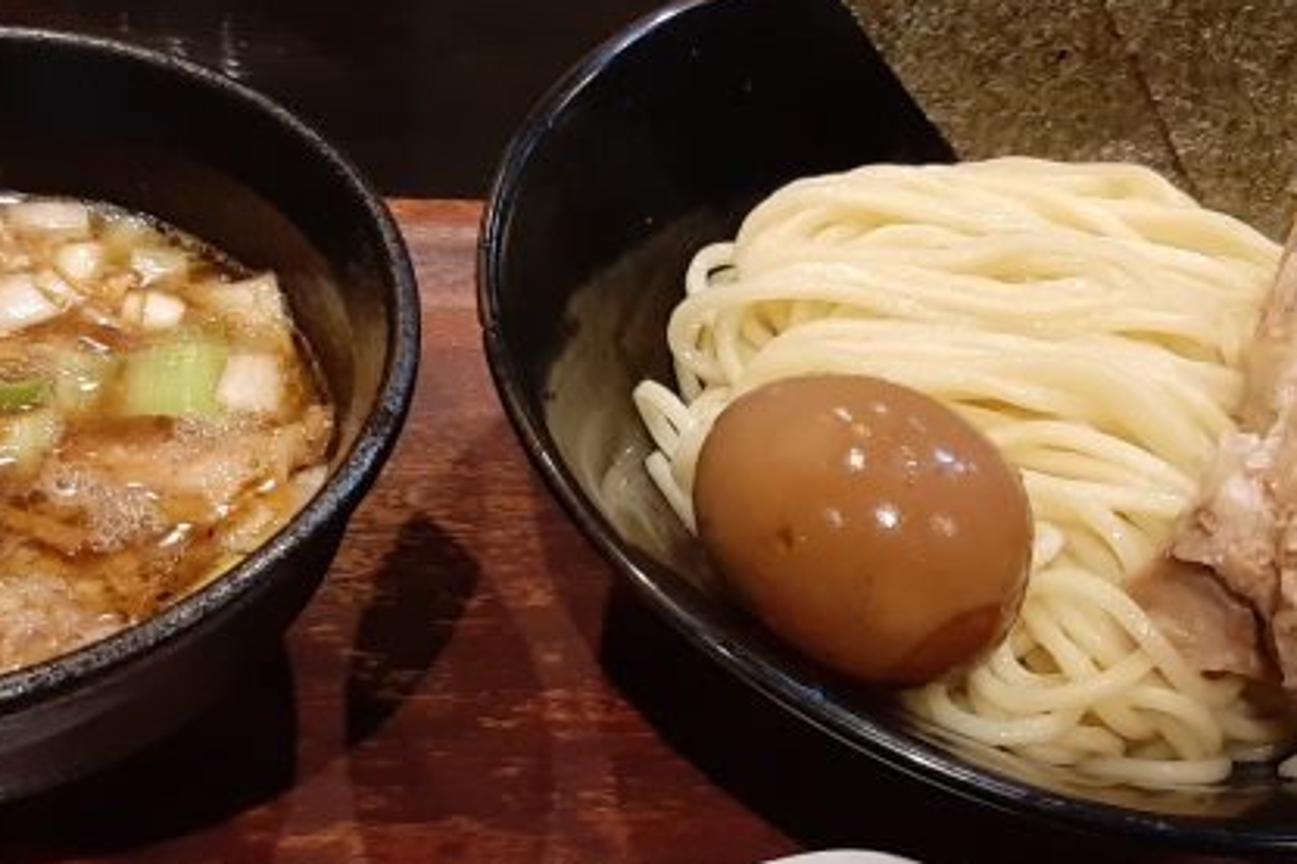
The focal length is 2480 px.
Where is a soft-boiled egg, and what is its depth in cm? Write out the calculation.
Pixel: (865, 525)
Edge pixels: (712, 428), (1011, 619)
Size in pixels = √((1011 - 712)² + (619 - 428)²) = 355 px
True size ≈ 5.5 cm
Distance from the camera = focal length · true size / size in pixels = 2480 · 5.5 / 355 = 38.4 cm
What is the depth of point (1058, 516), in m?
0.425
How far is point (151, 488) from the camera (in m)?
0.390
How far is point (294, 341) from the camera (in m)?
0.412
